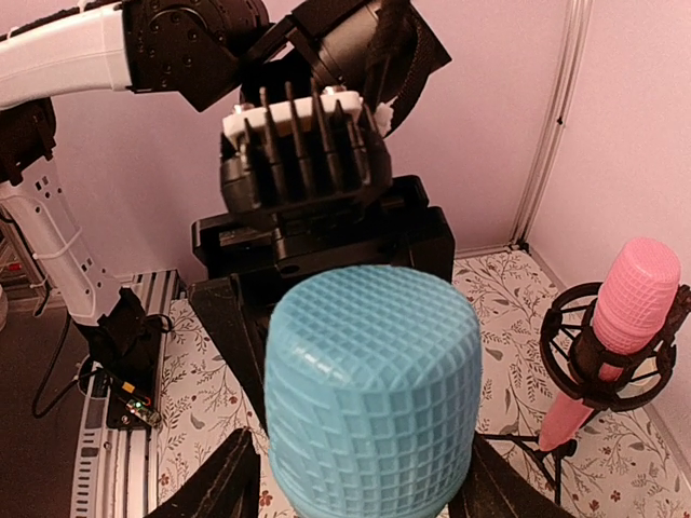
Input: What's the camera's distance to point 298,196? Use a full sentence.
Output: The distance between the lens and point 298,196 is 0.082 m.
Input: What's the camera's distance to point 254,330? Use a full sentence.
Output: The distance between the lens and point 254,330 is 0.135 m.
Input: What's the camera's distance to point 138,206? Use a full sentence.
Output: The distance between the lens and point 138,206 is 0.552 m.
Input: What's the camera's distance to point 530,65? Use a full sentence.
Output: The distance between the lens and point 530,65 is 0.533 m.
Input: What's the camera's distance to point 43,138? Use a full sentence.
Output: The distance between the lens and point 43,138 is 0.258 m.
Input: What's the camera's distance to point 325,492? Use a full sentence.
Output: The distance between the lens and point 325,492 is 0.063 m.
